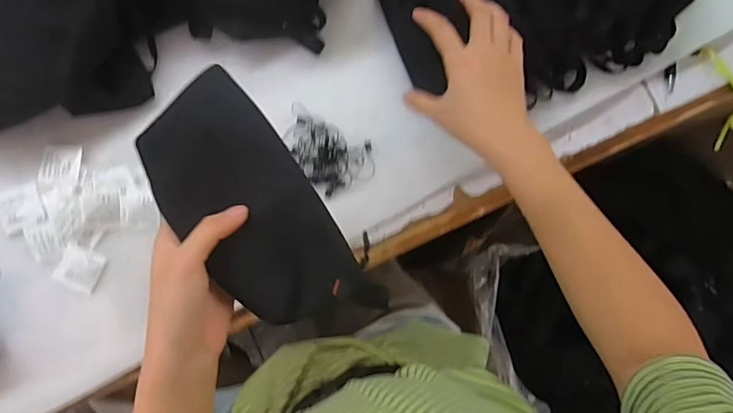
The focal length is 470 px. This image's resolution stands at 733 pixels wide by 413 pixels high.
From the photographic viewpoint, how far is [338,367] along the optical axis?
1.462ft

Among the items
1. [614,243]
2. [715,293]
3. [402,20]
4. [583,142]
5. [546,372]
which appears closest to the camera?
[614,243]

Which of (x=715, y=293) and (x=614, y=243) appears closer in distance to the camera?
(x=614, y=243)

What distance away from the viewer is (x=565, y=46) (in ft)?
1.62

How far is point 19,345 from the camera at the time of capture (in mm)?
449

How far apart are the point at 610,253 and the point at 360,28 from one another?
347mm

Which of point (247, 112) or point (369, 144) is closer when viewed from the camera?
point (247, 112)

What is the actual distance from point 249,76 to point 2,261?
1.012 ft

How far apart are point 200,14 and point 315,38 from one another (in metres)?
0.12

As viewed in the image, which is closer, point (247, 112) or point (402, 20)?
point (247, 112)

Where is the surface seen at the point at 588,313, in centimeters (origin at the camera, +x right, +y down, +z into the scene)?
(18.2, 8.8, 38.5)

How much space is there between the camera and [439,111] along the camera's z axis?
0.42 meters

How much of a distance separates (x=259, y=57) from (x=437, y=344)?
378 millimetres

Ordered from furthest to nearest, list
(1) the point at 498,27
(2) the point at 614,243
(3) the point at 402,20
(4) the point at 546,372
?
(4) the point at 546,372
(3) the point at 402,20
(1) the point at 498,27
(2) the point at 614,243

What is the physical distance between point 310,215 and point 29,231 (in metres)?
0.32

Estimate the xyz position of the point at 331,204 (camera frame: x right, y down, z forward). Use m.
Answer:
(-0.038, -0.002, 0.499)

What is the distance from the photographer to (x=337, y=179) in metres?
0.50

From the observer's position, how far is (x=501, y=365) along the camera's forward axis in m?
0.67

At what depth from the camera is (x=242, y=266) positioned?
0.33 m

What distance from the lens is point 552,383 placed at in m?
0.78

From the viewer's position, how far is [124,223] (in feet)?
1.54

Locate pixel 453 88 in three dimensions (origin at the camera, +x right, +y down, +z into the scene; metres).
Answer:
(0.077, -0.105, 0.420)

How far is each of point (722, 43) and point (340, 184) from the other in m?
0.51
